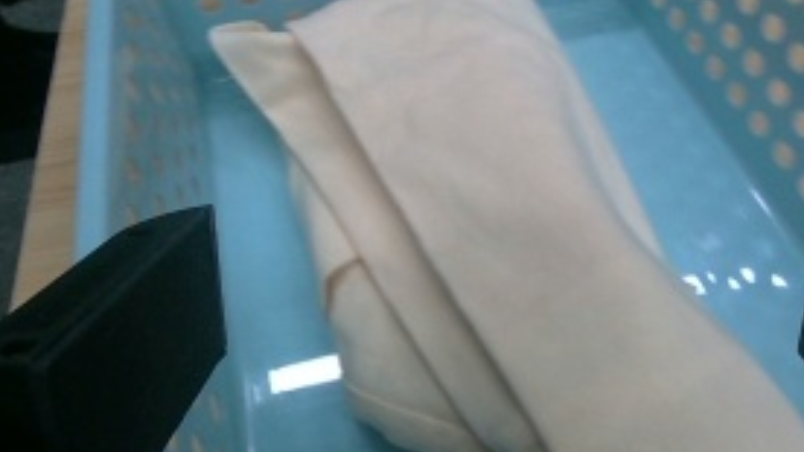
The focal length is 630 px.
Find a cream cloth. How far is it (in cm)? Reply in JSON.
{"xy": [540, 365], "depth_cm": 15.0}
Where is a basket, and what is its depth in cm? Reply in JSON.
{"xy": [793, 109], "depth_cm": 20.9}
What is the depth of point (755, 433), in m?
0.14
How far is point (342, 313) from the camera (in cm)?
18.4
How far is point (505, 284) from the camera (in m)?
0.17
